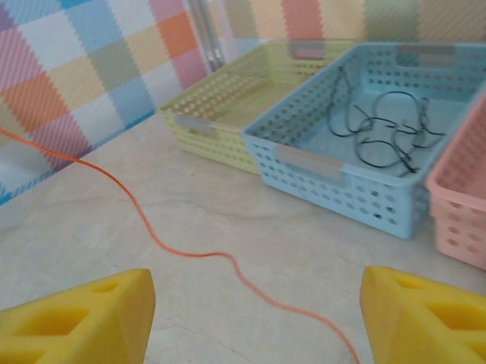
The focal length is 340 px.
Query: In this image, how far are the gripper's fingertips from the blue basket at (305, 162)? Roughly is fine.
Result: Approx. 25 centimetres
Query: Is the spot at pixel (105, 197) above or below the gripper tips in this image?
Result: Above
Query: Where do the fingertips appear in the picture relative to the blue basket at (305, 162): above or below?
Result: Below
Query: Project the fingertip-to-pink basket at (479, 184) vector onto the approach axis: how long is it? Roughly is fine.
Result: Approx. 24 centimetres
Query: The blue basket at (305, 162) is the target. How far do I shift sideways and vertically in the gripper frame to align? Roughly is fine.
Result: 5 centimetres to the right, 8 centimetres down
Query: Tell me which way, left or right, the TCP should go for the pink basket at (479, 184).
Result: Right
